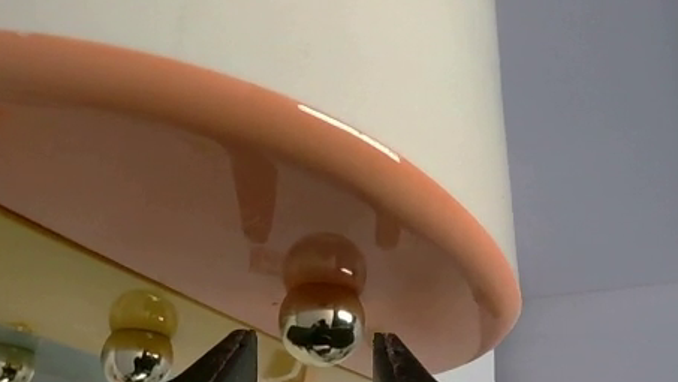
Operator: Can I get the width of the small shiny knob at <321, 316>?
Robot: Approximately 0.021 m.
